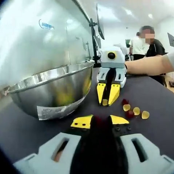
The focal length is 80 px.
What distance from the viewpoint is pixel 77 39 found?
1.29 metres

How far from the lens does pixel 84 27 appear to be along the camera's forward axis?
1597mm

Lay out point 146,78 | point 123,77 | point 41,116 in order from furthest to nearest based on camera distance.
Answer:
1. point 146,78
2. point 123,77
3. point 41,116

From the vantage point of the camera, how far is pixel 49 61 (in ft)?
2.23

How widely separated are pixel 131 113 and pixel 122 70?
0.483ft

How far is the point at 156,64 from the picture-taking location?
0.23 m

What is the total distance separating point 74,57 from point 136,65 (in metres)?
1.15

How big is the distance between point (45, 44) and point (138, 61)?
2.503 ft

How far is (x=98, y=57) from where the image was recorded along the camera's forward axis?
1.07 m

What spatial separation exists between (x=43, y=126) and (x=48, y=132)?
24mm

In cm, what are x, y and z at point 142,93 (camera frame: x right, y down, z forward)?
(15.5, 2.0, 17.4)

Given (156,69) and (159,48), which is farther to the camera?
(159,48)

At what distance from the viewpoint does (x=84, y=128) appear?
0.258 feet

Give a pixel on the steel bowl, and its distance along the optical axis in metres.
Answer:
[52,92], 0.085 metres

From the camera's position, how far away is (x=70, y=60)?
3.665ft

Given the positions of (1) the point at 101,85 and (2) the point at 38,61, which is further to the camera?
(2) the point at 38,61

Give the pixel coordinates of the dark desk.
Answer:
[168,123]

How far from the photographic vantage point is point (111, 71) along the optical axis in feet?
0.81

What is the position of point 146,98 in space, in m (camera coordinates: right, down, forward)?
(0.151, 0.030, 0.152)
